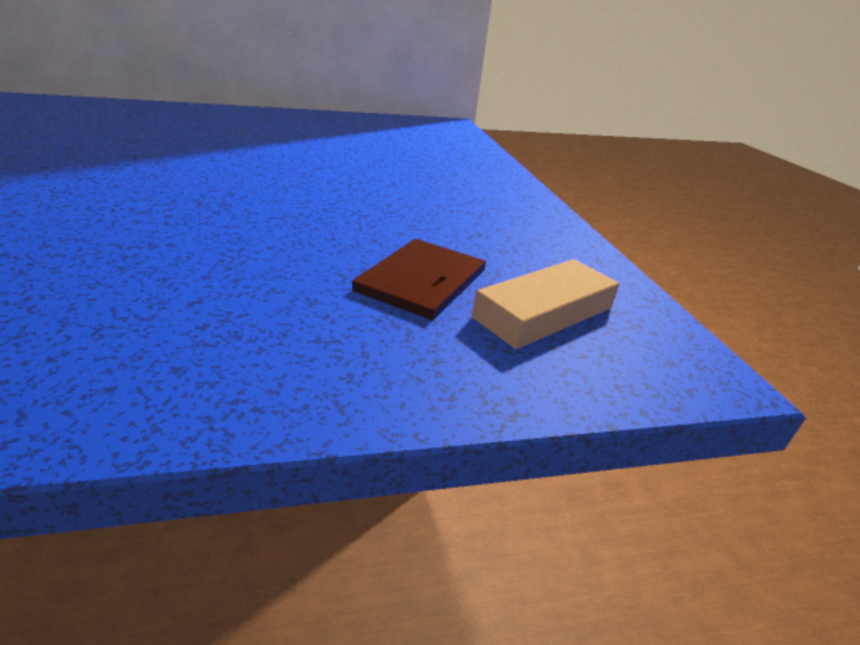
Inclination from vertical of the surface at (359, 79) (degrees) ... 0 degrees
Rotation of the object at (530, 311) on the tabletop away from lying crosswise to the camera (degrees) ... 38 degrees
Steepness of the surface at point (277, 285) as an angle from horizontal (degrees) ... 0 degrees
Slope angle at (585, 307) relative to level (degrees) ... 90 degrees
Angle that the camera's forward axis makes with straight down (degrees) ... 57 degrees
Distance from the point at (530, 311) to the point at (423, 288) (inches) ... 2.9 inches
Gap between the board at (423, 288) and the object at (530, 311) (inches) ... 0.7 inches
